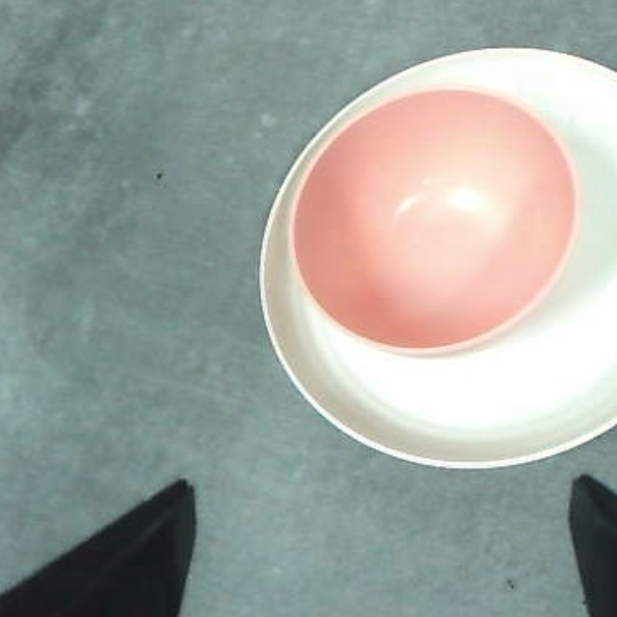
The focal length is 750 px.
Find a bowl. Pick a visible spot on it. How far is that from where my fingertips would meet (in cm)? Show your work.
Where the fingertips would meet: pixel (385, 503), depth ≈ 12.3 cm
Bowl: pixel (435, 208), depth ≈ 36.7 cm
Forward = object depth − fingertip depth = 36.7 − 12.3 = 24.4 cm
Right of the fingertips ≈ 2.6 cm
Down from the fingertips ≈ -8.5 cm
Straight-line distance = √(forward² + right² + down²) = √(24.4² + 2.6² + (-8.5)²) = 26.0 cm
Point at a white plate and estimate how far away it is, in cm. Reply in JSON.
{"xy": [520, 398], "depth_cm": 32.2}
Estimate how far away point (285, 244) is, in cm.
36.5
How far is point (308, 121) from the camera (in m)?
0.41
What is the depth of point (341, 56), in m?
0.42
